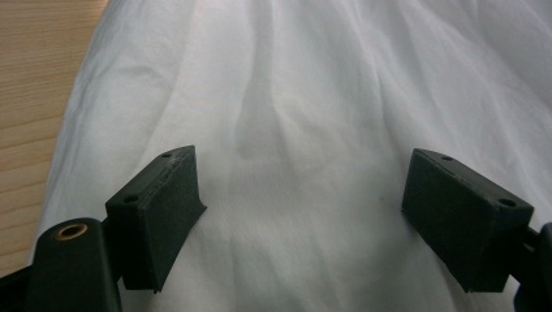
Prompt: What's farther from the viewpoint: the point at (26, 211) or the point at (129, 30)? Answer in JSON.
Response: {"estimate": "point at (129, 30)"}

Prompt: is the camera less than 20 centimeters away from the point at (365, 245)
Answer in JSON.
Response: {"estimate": true}

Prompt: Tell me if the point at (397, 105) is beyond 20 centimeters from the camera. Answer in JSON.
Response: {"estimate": false}

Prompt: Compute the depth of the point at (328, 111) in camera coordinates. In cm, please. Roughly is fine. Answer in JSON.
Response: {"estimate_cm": 13}

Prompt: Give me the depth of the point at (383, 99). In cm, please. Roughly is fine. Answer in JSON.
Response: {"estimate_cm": 13}

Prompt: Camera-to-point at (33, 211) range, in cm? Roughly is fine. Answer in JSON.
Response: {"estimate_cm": 11}

